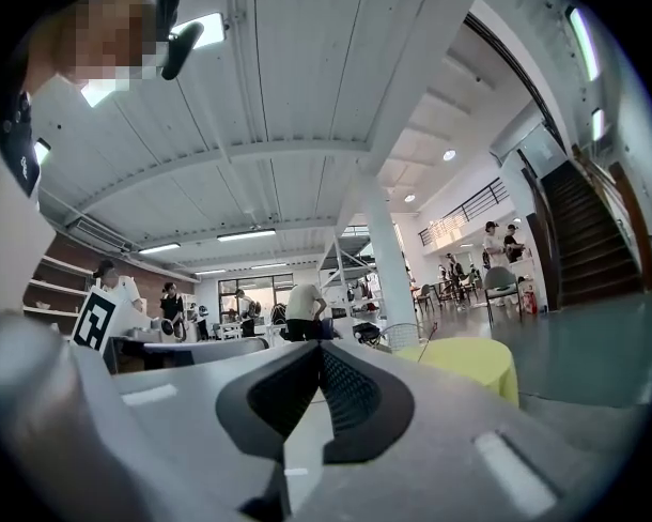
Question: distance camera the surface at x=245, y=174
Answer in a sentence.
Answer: It's roughly 1.91 meters from the lens.

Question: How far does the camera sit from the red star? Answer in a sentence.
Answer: I don't see a red star.

